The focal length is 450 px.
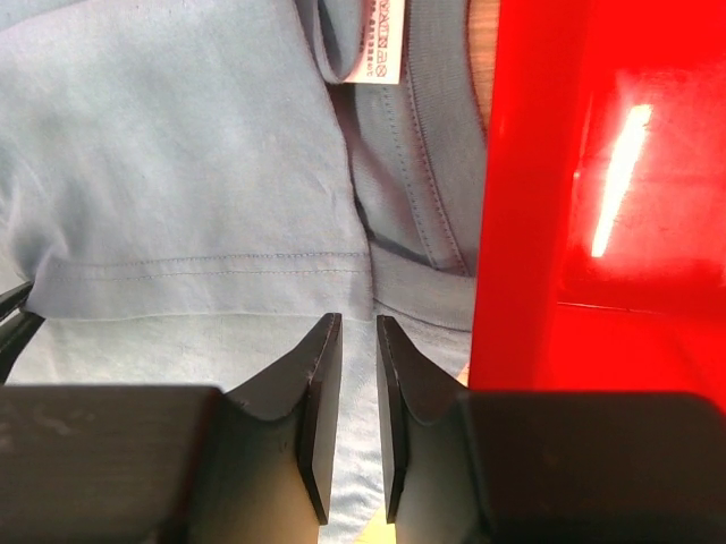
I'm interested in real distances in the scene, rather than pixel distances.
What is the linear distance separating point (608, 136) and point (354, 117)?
79 millimetres

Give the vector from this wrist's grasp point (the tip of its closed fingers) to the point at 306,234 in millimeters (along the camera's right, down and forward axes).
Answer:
(-19, -32, 21)

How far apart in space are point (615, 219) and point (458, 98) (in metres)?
0.062

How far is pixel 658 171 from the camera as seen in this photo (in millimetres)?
131

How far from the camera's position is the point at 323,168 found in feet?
0.519

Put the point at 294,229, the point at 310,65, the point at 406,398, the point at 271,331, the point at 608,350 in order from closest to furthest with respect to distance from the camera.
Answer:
1. the point at 406,398
2. the point at 310,65
3. the point at 608,350
4. the point at 294,229
5. the point at 271,331

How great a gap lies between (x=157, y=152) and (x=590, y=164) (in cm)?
15.8

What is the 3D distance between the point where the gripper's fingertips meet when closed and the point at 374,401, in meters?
0.059

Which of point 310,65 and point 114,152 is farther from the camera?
point 114,152

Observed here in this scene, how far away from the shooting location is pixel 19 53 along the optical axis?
0.163 m

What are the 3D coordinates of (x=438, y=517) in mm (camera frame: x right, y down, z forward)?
(8, 26, 47)

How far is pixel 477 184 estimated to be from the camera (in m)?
0.145

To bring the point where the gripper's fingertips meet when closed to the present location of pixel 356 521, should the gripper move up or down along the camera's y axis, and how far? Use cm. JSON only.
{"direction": "down", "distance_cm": 11.1}

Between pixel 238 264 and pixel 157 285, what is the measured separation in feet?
0.149

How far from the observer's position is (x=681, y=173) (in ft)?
0.423

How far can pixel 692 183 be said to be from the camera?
129 millimetres

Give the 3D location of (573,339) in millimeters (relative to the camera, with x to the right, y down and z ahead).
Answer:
(72, 23, 152)

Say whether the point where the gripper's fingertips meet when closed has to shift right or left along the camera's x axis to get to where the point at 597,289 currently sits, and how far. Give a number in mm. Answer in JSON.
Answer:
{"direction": "right", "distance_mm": 80}

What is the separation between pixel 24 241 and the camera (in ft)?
0.695

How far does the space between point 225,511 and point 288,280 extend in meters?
0.143

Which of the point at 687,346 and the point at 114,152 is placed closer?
the point at 687,346

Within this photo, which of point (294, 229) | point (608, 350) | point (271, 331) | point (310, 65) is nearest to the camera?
point (310, 65)

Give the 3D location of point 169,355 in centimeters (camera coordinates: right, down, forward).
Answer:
(-9.6, 4.1, 21.7)

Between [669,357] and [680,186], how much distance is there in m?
0.057

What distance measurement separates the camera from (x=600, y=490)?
0.030 m

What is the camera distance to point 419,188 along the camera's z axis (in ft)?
0.494

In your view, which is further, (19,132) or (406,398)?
(19,132)
